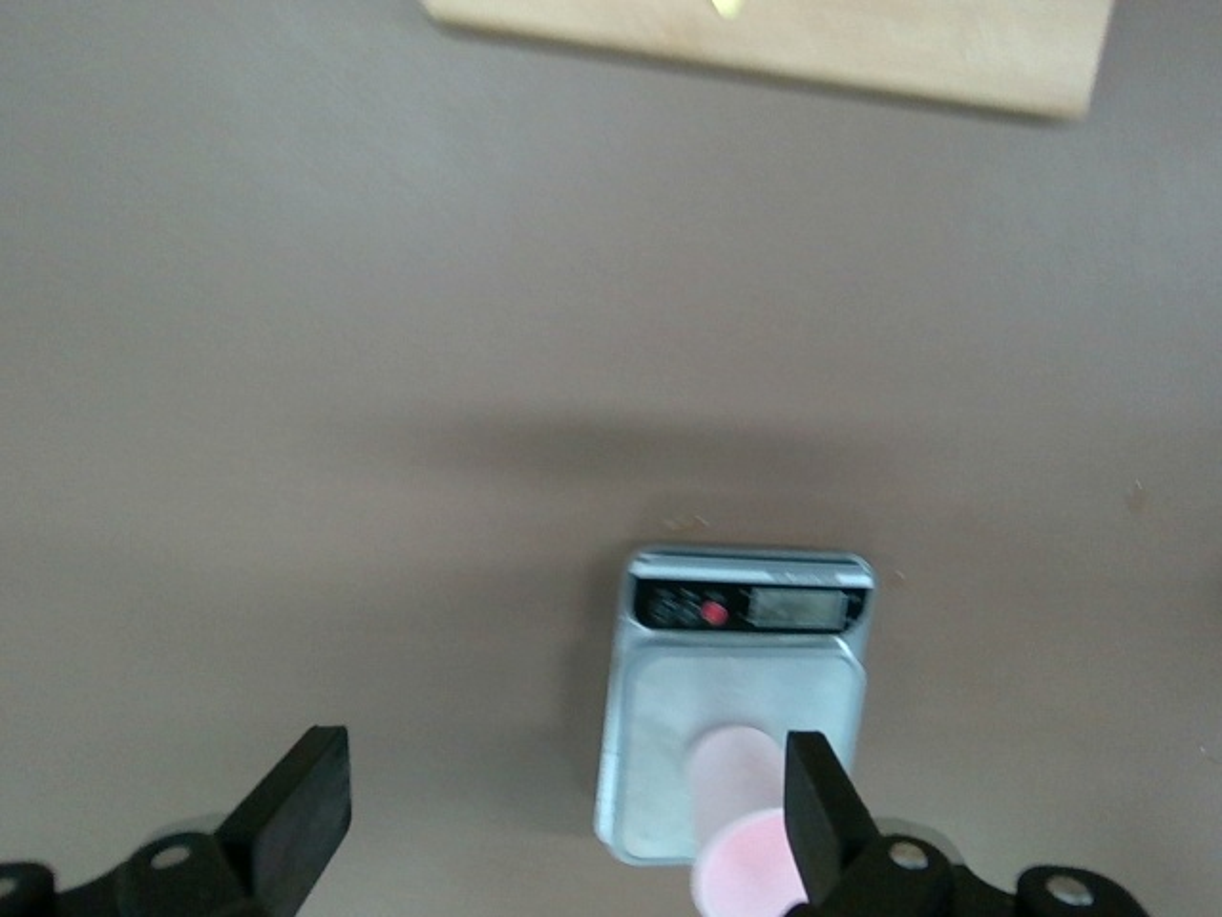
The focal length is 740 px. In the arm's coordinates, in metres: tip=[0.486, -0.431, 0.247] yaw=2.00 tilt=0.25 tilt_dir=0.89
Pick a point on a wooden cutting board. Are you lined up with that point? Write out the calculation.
Wooden cutting board: pixel (1016, 56)
Spot straight below the gripper: (544, 441)
Gap right in the picture ≈ 0.243 m
Gap up in the picture ≈ 0.188 m
Picture right, in the arm's axes = (cos(yaw), sin(yaw)) = (cos(2.00), sin(2.00)) = (-0.416, 0.909)
Picture up, in the arm's axes = (-sin(yaw), cos(yaw)) = (-0.909, -0.416)
Move = gap right × picture right + gap up × picture up = 0.243 × (-0.416, 0.909) + 0.188 × (-0.909, -0.416) = (-0.272, 0.143) m
Target = tip + move = (0.486, -0.431) + (-0.272, 0.143) = (0.214, -0.288) m
Length of the move = √((-0.272)² + 0.143²) = 0.307 m
Lined up (within 0.02 m)? 0.307 ≥ 0.02, so no
